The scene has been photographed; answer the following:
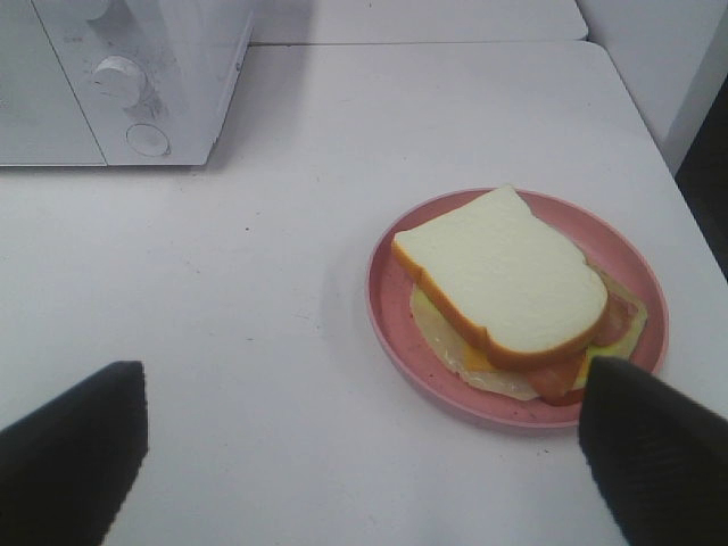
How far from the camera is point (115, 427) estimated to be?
105mm

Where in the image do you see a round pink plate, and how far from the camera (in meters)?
(393, 325), 0.416 meters

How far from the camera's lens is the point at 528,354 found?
344mm

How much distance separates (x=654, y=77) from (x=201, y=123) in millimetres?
441

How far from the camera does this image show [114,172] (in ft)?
1.798

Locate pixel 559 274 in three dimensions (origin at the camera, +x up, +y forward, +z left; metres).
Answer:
(-0.016, 0.379, -0.130)

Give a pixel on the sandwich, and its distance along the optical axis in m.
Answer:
(499, 280), 0.378 m

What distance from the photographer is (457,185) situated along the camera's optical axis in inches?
20.71

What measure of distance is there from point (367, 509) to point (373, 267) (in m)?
0.165

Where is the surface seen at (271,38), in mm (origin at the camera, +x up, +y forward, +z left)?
(266, 712, 115)

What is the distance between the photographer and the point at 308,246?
47.9cm

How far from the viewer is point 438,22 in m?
0.732

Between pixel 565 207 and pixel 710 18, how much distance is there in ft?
0.649

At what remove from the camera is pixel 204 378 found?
15.75 inches

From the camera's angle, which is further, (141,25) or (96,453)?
(141,25)

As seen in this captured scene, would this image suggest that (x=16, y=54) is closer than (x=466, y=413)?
No

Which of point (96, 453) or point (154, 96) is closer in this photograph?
point (96, 453)

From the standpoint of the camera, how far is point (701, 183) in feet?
1.888

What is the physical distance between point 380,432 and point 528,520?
10.0cm
